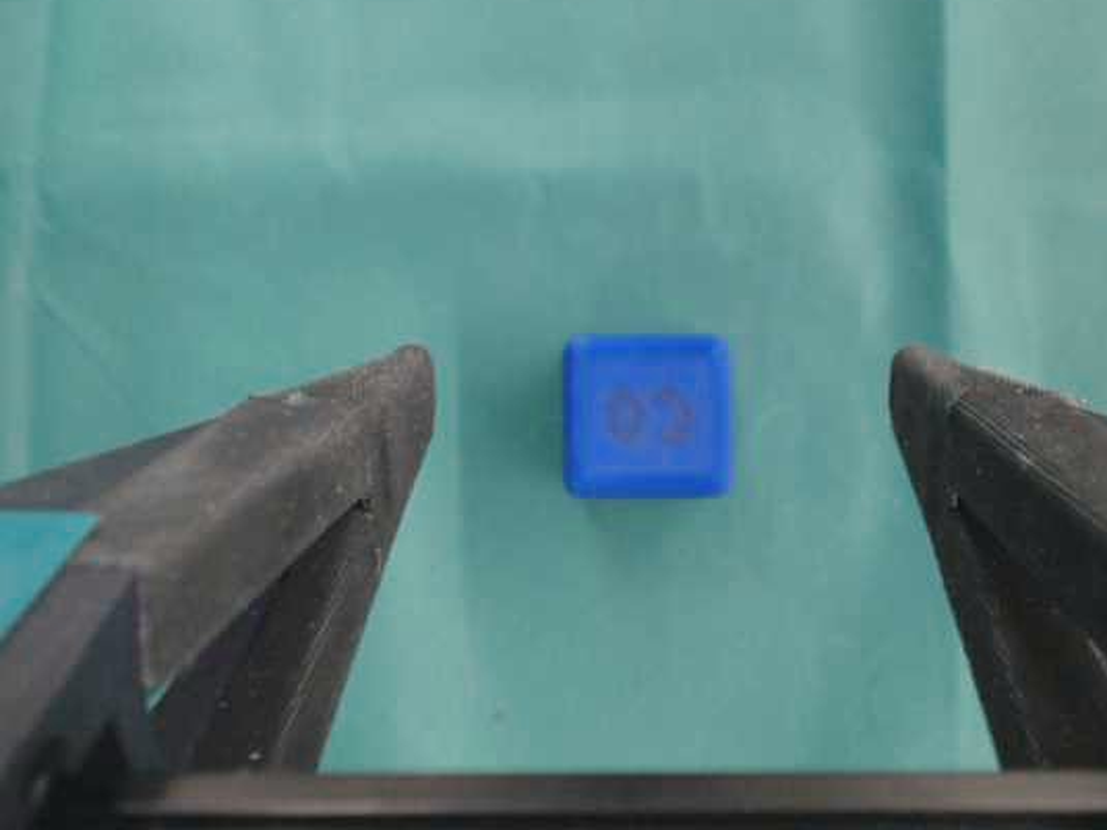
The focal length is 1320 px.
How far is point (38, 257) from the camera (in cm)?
34.9
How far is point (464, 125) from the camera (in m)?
0.35
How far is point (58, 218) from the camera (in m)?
0.35
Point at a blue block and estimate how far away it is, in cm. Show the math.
Location: (648, 415)
Edge pixels: (563, 417), (733, 417)
Span in pixels = 733 - 563 = 170 px
Physical span ≈ 4.0 cm
Depth = focal length · physical span / span in pixels = 1320 · 4.0 / 170 = 31.1 cm
